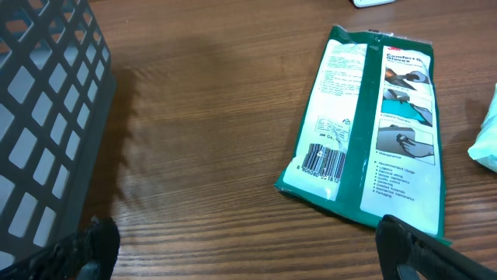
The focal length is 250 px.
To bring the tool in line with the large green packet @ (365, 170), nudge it right.
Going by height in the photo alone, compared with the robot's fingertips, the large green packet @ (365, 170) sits higher.
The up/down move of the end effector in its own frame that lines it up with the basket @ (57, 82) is 1 inch up.
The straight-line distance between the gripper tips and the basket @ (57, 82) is 8 inches.
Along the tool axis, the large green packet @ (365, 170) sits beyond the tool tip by 5 inches.
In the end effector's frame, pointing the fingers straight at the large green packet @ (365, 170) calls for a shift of 4 inches right and 2 inches down.
